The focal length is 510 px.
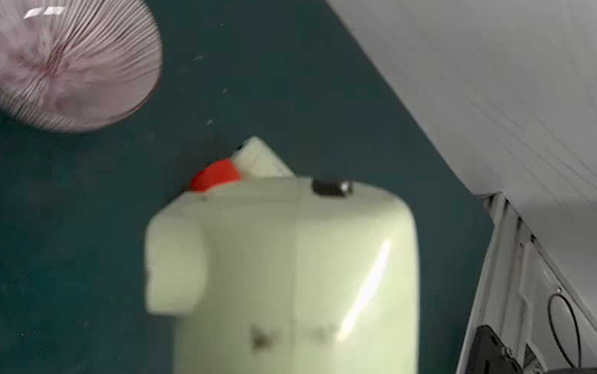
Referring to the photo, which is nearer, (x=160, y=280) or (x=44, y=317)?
(x=160, y=280)

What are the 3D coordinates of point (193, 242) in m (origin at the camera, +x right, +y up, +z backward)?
(-0.014, -0.007, -0.070)

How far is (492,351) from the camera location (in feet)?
1.700

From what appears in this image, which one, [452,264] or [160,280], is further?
[452,264]

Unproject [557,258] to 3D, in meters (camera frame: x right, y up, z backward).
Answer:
(0.346, -0.086, -0.700)

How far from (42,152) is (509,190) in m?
0.573

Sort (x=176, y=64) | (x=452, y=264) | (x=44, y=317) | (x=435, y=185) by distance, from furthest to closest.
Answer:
(x=435, y=185), (x=452, y=264), (x=176, y=64), (x=44, y=317)

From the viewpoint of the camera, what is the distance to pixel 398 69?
25.97 inches

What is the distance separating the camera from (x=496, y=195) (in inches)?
27.22

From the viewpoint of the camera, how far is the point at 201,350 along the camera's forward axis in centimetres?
7.1

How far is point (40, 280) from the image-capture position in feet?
0.913

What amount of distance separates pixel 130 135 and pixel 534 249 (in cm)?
55.0

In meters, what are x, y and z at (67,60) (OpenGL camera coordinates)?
(-0.149, 0.077, -0.320)

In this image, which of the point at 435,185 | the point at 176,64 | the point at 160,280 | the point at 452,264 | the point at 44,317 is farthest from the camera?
the point at 435,185

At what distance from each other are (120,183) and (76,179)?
2.8cm

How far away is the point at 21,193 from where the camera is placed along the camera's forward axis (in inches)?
11.33

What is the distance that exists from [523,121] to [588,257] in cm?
19.8

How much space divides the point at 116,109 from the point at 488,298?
0.444 meters

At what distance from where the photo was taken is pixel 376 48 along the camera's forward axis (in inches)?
25.89

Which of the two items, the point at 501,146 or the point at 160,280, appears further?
the point at 501,146

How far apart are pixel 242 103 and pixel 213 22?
0.077 metres

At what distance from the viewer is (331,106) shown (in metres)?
0.512

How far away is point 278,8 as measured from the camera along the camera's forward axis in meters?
0.515
